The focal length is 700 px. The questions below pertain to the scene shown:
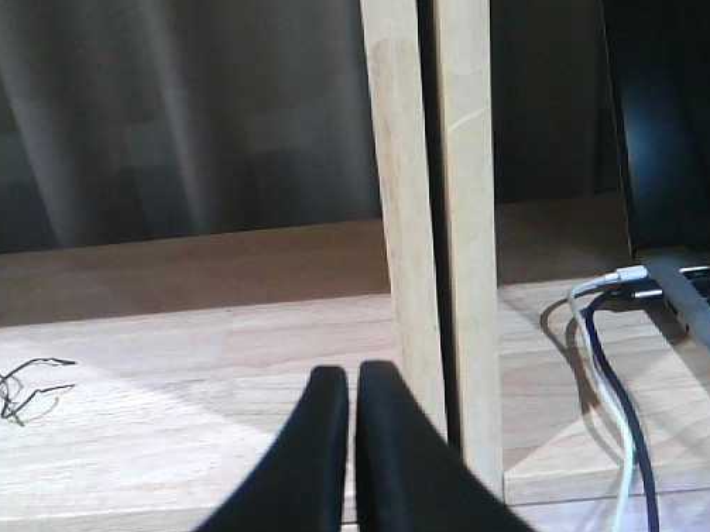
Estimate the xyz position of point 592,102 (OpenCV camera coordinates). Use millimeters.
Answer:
(207, -143, 607)

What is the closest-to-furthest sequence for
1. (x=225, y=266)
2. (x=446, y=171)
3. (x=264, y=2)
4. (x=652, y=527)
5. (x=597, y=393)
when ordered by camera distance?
(x=446, y=171)
(x=652, y=527)
(x=597, y=393)
(x=225, y=266)
(x=264, y=2)

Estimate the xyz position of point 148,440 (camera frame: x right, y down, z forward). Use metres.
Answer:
(-0.108, 0.092, 0.372)

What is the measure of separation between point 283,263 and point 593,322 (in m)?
0.239

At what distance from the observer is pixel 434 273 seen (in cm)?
27.3

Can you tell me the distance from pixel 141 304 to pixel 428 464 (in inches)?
17.88

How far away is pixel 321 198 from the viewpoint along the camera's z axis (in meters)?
0.680

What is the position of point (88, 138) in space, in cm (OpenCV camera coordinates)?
(-24.6, -11.8, 64.1)

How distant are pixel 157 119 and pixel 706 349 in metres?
0.491

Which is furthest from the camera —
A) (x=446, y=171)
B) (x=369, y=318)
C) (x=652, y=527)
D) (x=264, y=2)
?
(x=264, y=2)

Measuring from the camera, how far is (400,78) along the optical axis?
23.6cm

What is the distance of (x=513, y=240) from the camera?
20.77 inches

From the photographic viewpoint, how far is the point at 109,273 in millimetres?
557

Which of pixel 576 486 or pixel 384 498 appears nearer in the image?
pixel 384 498

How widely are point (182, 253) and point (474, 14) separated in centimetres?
39.7

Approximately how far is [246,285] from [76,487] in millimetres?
197

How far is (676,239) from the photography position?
0.460m

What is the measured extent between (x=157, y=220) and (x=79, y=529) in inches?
15.58

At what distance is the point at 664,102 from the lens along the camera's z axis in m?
0.456

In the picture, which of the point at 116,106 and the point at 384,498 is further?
the point at 116,106

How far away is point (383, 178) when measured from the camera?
10.13 inches

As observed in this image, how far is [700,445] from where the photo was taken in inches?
13.03

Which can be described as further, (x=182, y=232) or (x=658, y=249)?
(x=182, y=232)
